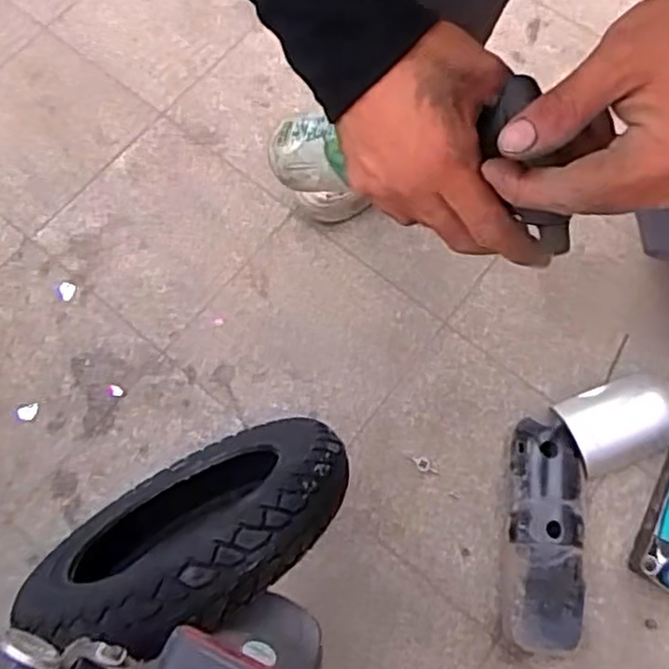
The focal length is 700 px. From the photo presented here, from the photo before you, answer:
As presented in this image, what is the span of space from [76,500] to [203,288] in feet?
1.12

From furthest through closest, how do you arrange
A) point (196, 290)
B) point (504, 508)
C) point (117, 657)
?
point (196, 290) → point (504, 508) → point (117, 657)

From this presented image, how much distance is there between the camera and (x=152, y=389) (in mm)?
1036

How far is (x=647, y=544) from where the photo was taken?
95.5cm

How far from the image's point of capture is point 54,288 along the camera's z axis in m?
1.08

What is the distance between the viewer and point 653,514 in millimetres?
969

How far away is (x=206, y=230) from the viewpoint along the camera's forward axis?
1.10 meters

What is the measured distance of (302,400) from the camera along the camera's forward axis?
40.35 inches

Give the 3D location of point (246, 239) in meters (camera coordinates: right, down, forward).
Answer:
(-0.138, -0.153, 1.102)

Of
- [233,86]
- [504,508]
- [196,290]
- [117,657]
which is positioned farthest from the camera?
[233,86]

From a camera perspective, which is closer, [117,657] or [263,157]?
[117,657]

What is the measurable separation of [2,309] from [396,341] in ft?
1.96

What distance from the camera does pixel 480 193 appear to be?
0.34 m

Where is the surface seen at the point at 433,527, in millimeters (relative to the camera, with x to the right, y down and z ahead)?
(135, 256, 976)

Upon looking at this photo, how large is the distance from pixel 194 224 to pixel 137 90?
0.29 m

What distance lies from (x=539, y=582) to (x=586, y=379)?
291 millimetres

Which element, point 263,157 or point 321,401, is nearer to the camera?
point 321,401

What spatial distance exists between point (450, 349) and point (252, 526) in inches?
19.03

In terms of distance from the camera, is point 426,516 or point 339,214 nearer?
point 426,516

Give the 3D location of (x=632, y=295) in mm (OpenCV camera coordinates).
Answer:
(456, -62, 1063)

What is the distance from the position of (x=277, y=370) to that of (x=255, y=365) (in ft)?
0.11

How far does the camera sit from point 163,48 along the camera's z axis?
1233 mm

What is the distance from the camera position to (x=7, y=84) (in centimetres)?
120.5
